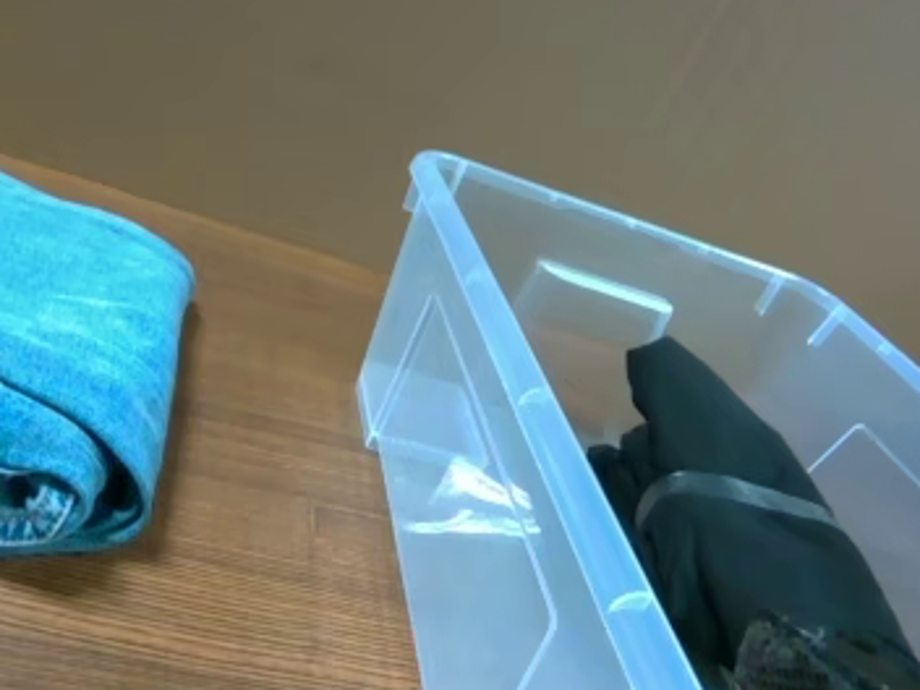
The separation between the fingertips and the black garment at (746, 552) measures 10.4 in.
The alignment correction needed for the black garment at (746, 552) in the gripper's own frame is 5.9 in to the right and 5.1 in down.
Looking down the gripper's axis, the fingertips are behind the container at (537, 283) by 14.8 in.
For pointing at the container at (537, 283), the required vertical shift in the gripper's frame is down.
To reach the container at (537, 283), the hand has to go right.
